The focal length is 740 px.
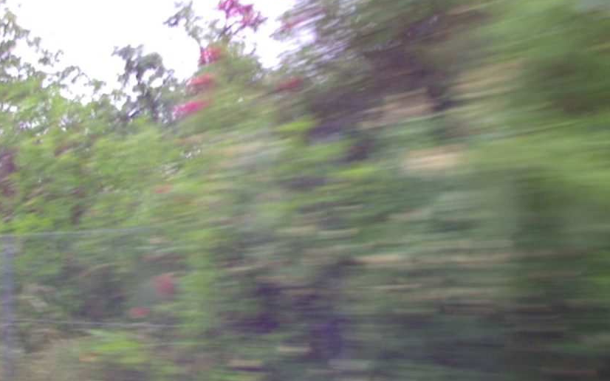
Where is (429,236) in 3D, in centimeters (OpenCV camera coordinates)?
(44, 17, 270)

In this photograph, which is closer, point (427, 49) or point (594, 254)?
point (594, 254)

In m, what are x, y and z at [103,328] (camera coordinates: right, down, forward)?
(-1.42, 0.96, 5.04)

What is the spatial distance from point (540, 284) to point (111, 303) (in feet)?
14.3

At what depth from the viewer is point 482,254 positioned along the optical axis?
232 centimetres

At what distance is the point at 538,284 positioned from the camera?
7.44ft

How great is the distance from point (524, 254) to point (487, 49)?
132cm

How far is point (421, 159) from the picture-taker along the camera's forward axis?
2717mm

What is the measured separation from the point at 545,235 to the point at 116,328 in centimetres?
355

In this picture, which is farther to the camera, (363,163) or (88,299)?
(88,299)

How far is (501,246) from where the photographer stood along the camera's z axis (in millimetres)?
2568

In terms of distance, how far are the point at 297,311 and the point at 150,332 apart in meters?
2.36

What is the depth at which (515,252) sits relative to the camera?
8.36 ft

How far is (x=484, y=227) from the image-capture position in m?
2.50

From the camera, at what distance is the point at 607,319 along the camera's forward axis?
228 cm

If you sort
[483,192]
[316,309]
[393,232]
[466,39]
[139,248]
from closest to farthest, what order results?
1. [483,192]
2. [393,232]
3. [466,39]
4. [316,309]
5. [139,248]

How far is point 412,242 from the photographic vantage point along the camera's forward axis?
8.82 feet

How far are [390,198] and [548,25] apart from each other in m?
0.88

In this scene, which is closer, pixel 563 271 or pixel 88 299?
pixel 563 271

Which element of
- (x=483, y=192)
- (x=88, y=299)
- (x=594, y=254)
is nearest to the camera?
(x=594, y=254)

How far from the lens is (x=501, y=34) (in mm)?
3387

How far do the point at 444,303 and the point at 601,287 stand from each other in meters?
0.44

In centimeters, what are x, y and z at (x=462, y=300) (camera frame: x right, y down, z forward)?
(47, 33, 230)
